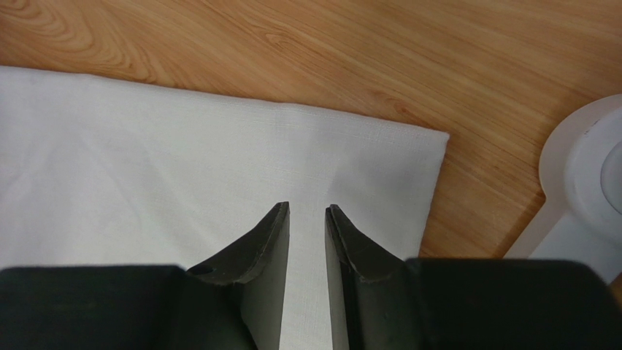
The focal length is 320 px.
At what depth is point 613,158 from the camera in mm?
111

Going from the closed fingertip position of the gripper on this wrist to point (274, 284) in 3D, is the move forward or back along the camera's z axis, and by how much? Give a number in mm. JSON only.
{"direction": "back", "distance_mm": 57}

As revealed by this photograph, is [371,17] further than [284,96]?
No

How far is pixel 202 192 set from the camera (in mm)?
223

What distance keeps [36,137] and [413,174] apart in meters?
0.33

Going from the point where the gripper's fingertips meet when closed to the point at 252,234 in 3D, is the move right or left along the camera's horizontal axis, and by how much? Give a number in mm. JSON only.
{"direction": "left", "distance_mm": 17}

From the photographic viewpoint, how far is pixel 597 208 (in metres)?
0.12

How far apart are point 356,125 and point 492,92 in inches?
2.64

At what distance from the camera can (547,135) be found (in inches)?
5.62

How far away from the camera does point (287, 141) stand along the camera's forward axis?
0.19 metres

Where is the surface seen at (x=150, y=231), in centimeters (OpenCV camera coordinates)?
(-12.4, 4.7, 24.8)

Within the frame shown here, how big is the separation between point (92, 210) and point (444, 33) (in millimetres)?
299

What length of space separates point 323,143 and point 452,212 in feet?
0.26

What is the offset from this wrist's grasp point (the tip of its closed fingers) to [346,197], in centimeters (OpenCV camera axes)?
(2.3, -0.3, 3.4)

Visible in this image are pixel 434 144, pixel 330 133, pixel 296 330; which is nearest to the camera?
pixel 434 144

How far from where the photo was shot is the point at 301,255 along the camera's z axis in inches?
7.86

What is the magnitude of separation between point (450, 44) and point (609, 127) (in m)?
0.07

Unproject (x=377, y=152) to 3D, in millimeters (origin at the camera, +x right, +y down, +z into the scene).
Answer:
(38, -11, 173)

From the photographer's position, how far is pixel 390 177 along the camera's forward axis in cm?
17.2

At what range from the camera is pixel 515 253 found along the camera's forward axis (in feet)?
0.48

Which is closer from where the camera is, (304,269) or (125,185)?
(304,269)

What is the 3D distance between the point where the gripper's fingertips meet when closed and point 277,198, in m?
0.05

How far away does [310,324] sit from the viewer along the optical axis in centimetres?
20.4

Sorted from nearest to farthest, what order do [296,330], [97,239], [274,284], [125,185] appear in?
[274,284] → [296,330] → [125,185] → [97,239]

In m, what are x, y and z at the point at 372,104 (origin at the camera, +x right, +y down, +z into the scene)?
(0.036, -0.037, 0.170)

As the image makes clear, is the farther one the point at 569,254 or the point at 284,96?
the point at 284,96

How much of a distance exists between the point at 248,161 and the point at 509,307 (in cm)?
18.4
